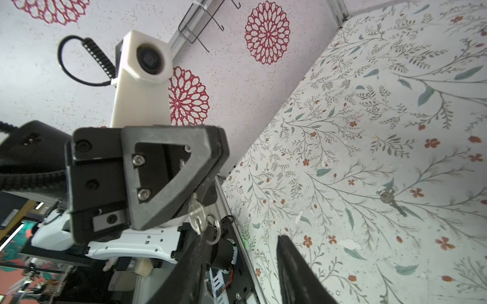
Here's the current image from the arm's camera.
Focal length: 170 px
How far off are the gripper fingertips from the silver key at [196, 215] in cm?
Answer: 3 centimeters
